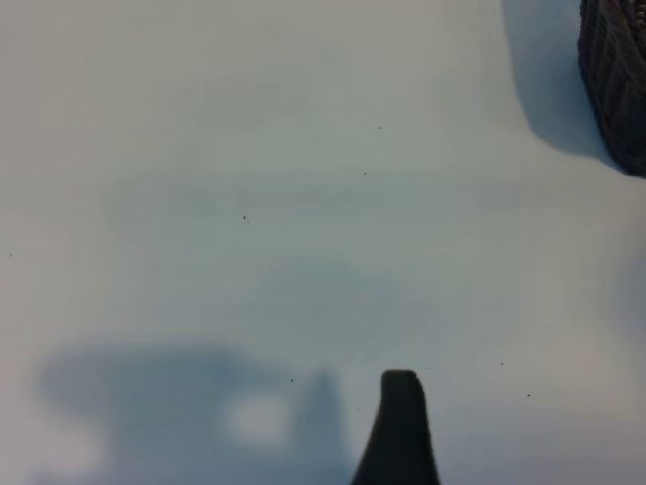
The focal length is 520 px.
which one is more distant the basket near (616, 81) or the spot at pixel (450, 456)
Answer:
basket near (616, 81)
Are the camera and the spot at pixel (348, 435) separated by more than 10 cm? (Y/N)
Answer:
Y.
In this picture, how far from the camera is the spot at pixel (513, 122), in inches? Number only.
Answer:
12.3
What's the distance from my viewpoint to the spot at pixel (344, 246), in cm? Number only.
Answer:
26.5
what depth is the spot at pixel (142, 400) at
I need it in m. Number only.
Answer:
0.226
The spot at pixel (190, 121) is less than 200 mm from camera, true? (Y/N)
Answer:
N.
